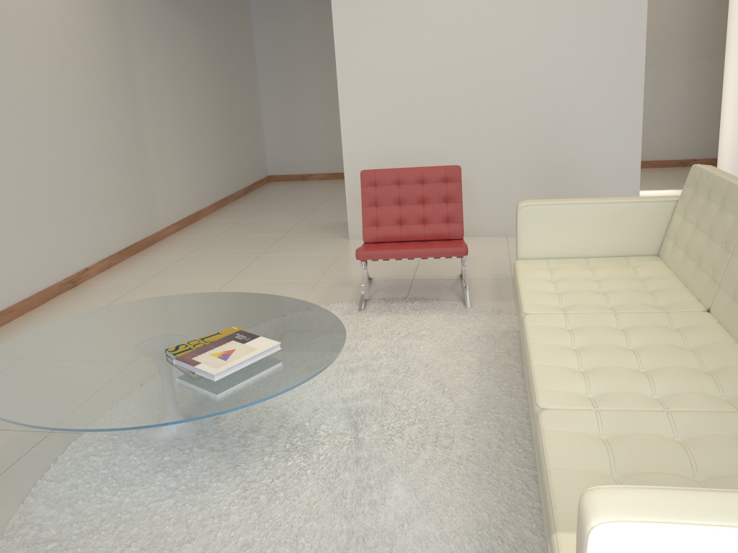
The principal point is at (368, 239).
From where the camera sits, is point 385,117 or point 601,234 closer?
point 601,234

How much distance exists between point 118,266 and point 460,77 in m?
3.31

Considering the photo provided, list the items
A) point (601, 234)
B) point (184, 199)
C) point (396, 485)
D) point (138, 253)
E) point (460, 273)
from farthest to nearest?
point (184, 199) → point (138, 253) → point (460, 273) → point (601, 234) → point (396, 485)

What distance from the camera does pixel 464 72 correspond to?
528 cm

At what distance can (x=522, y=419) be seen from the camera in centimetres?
268

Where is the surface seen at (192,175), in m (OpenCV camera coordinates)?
(-1.94, -0.70, 7.01)

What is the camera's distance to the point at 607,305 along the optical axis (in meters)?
2.74

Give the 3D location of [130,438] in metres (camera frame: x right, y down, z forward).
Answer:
(-1.03, 0.86, 2.74)

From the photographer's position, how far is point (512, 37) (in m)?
5.15

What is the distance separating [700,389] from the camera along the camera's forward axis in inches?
77.9

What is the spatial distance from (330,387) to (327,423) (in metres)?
0.33

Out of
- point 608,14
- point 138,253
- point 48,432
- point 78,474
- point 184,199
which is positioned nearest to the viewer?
point 78,474

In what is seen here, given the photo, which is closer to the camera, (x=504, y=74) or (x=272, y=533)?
(x=272, y=533)

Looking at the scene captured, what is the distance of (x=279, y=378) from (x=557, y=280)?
1.49 meters

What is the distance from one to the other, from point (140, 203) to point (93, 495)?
396 centimetres

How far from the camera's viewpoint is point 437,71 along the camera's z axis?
532 cm

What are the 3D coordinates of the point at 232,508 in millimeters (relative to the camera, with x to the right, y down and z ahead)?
(-479, 947, 2238)

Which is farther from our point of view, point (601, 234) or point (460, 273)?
point (460, 273)

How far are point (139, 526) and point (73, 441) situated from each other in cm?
74

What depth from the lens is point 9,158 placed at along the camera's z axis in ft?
14.2

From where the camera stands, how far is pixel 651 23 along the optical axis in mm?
8041

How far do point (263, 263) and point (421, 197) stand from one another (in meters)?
1.60

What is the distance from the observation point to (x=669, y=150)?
27.5 feet
